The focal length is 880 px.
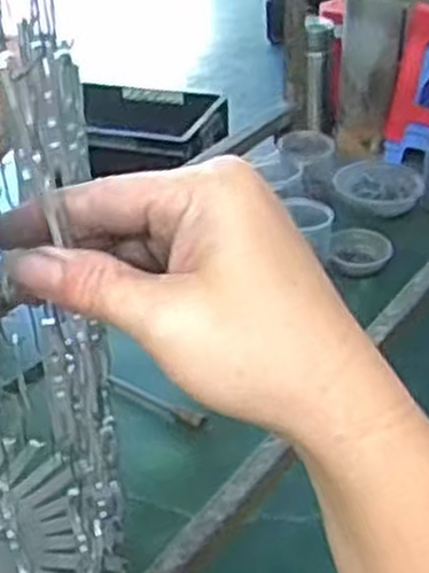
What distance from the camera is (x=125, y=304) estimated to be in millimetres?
264

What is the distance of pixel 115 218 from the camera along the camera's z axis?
0.275 meters

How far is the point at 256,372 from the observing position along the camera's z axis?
0.250 meters

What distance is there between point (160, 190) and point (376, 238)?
133.0 centimetres

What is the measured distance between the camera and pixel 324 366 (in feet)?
0.814

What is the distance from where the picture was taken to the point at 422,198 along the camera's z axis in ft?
5.710

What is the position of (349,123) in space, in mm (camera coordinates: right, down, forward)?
(291, -348, 1900)

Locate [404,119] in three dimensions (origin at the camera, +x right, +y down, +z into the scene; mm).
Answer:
(406, -353, 1878)

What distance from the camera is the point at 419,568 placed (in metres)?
0.259

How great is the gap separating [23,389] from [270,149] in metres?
1.114

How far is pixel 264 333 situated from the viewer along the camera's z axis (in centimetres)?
24.9

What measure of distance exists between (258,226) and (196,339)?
0.122 ft

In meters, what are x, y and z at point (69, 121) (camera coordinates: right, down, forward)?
(-0.060, -0.068, 0.378)

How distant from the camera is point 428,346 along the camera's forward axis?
1.416 m

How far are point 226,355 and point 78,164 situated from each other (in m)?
0.167

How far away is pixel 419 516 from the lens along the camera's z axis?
10.07 inches
